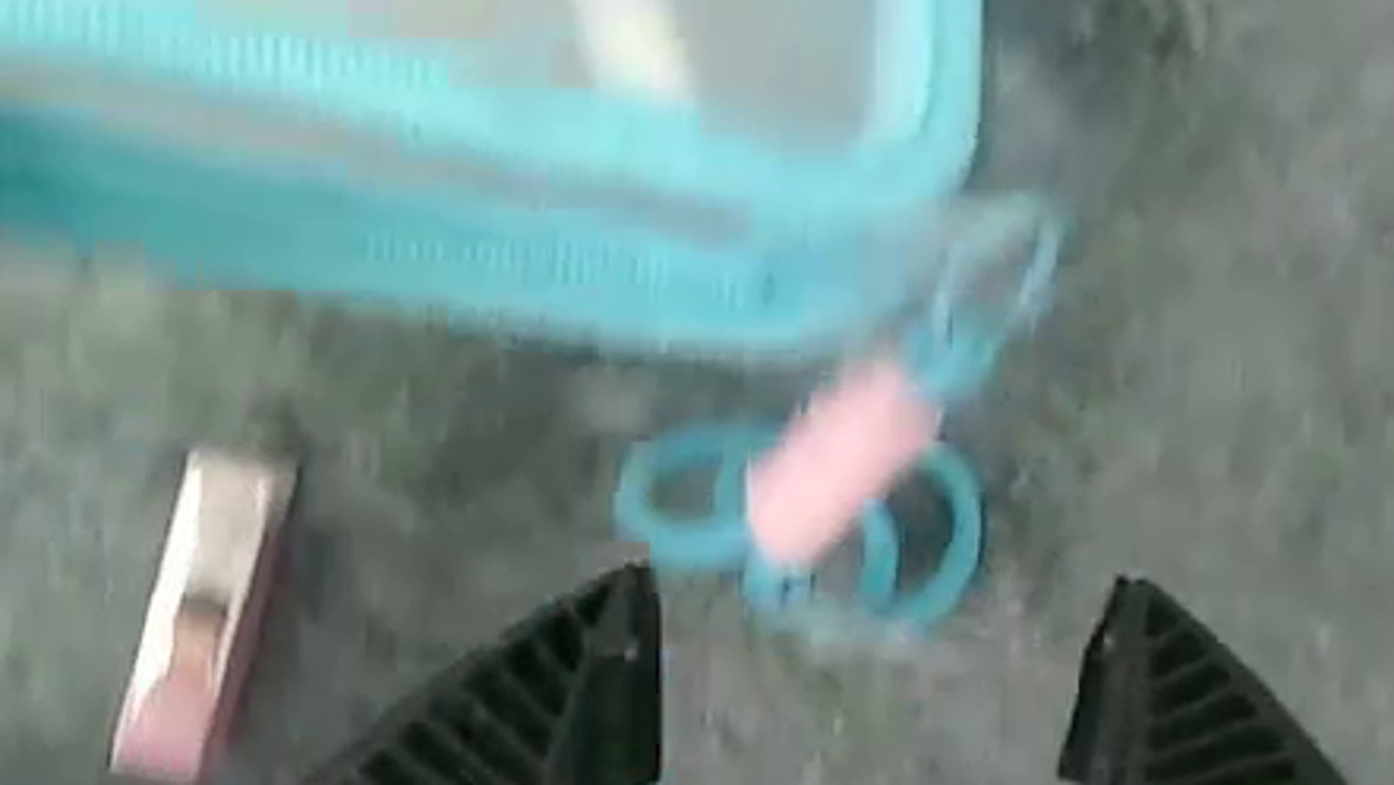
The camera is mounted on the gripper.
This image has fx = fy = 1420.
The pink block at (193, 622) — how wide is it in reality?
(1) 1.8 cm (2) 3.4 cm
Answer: 1
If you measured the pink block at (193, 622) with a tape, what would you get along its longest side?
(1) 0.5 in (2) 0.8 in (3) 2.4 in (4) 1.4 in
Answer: 3
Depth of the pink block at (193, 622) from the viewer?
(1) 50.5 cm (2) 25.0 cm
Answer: 2
